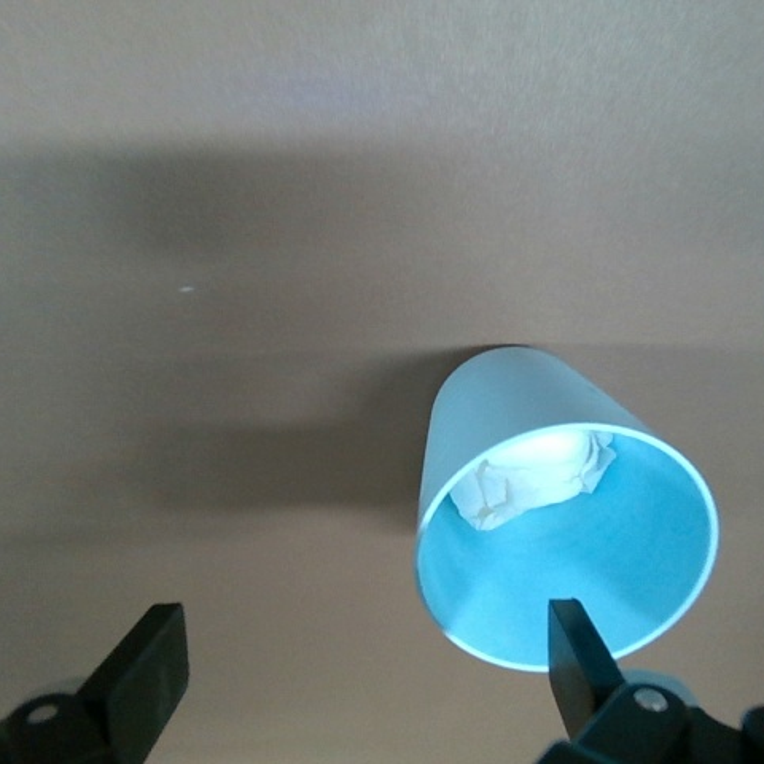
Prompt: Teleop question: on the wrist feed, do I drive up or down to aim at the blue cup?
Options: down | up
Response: up

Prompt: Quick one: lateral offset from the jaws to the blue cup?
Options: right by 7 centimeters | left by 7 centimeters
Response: right by 7 centimeters

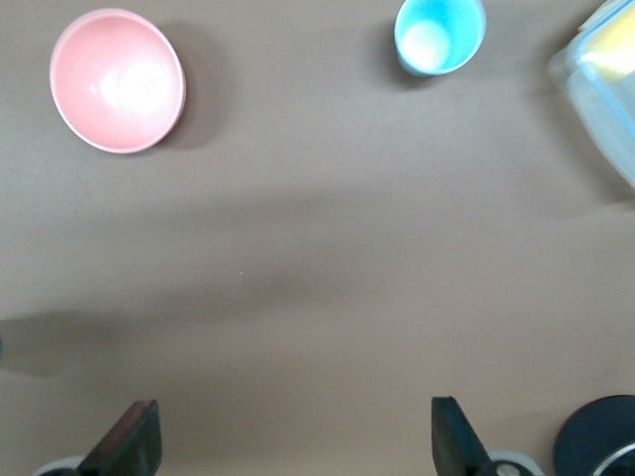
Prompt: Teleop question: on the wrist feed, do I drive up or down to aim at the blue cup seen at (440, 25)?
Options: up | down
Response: up

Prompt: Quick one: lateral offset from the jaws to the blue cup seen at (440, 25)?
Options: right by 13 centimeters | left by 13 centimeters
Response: right by 13 centimeters

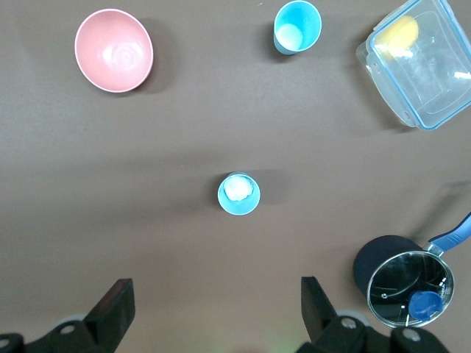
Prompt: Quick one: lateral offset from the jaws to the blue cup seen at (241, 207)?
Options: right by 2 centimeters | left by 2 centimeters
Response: right by 2 centimeters

